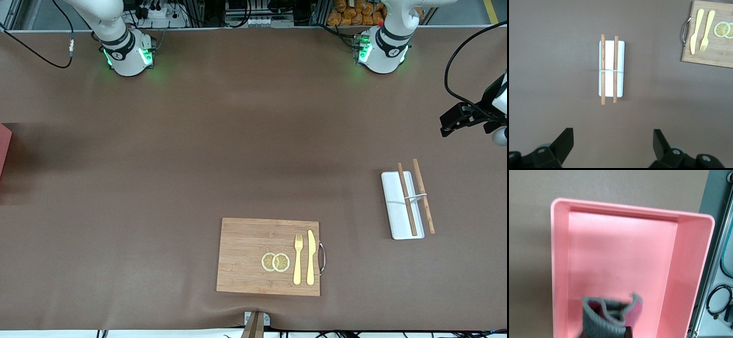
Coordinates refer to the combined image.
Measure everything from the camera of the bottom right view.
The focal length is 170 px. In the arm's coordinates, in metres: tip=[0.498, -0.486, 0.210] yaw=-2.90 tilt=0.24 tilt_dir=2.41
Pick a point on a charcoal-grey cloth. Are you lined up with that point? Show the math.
Charcoal-grey cloth: at (603, 334)
Spot straight below the gripper: (608, 335)
Error right in the picture ≈ -0.005 m
Error up in the picture ≈ 0.025 m
Picture right, in the arm's axes = (cos(yaw), sin(yaw)) = (cos(-2.90), sin(-2.90)) = (-0.971, -0.239)
Picture up, in the arm's axes = (-sin(yaw), cos(yaw)) = (0.239, -0.971)
Move = error right × picture right + error up × picture up = -0.005 × (-0.971, -0.239) + 0.025 × (0.239, -0.971) = (0.011, -0.023) m
Goal = tip + move = (0.498, -0.486) + (0.011, -0.023) = (0.509, -0.509) m
Distance to move = √(0.011² + (-0.023)²) = 0.025 m
Lined up (within 0.02 m)? 0.025 ≥ 0.02, so no
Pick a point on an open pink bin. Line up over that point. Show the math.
Open pink bin: at (671, 275)
Spot straight below the gripper: (608, 335)
Error right in the picture ≈ 0.158 m
Error up in the picture ≈ -0.019 m (measured in the arm's xy plane; from this camera angle, the point appears above the landing spot)
Picture right, in the arm's axes = (cos(yaw), sin(yaw)) = (cos(-2.90), sin(-2.90)) = (-0.971, -0.239)
Picture up, in the arm's axes = (-sin(yaw), cos(yaw)) = (0.239, -0.971)
Move = error right × picture right + error up × picture up = 0.158 × (-0.971, -0.239) + (-0.019) × (0.239, -0.971) = (-0.158, -0.019) m
Goal = tip + move = (0.498, -0.486) + (-0.158, -0.019) = (0.340, -0.505) m
Distance to move = √((-0.158)² + (-0.019)²) = 0.159 m
Lined up before moving (within 0.02 m)? 0.159 ≥ 0.02, so no
